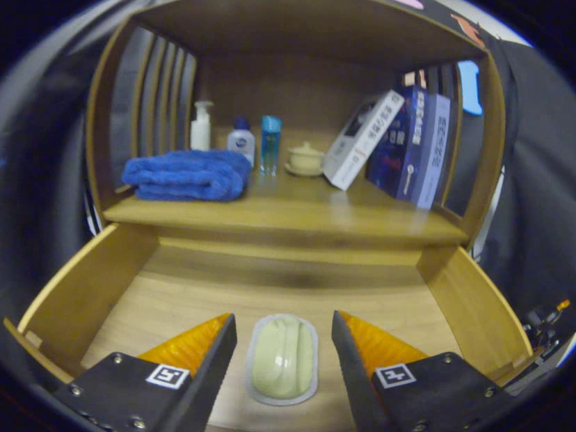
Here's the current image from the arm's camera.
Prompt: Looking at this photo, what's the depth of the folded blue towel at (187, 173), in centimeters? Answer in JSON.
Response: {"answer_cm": 27.7}

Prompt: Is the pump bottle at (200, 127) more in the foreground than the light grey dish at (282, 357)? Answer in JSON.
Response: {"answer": false}

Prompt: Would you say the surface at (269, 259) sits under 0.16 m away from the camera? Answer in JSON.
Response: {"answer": false}

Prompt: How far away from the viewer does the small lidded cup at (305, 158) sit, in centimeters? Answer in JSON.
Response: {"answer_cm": 45.9}

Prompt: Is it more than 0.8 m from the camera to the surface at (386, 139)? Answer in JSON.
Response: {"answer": false}

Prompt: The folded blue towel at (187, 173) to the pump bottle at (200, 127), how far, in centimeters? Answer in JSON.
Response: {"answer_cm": 24.3}

